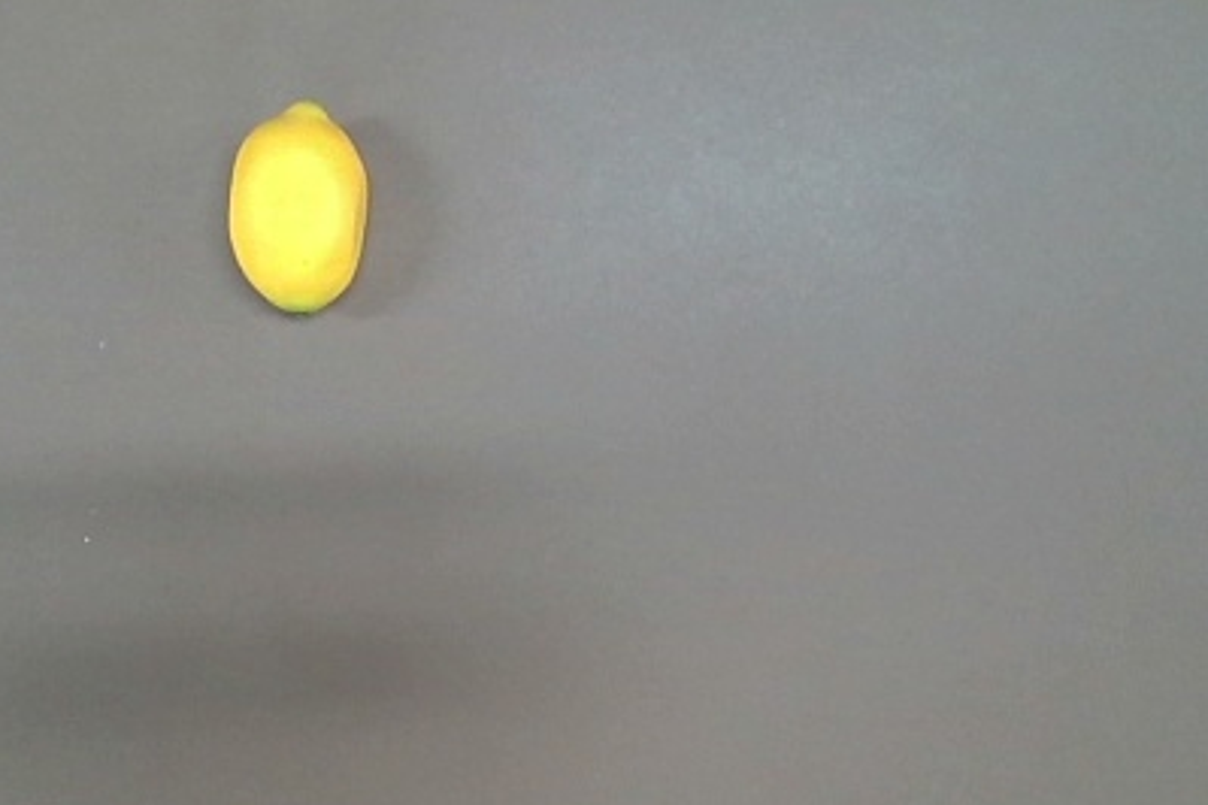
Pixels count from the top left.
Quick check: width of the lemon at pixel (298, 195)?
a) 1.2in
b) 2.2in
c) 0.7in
b
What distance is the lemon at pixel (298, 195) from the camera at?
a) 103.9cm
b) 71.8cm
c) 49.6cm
c
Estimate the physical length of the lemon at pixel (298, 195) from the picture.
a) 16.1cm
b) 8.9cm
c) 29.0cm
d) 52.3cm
b
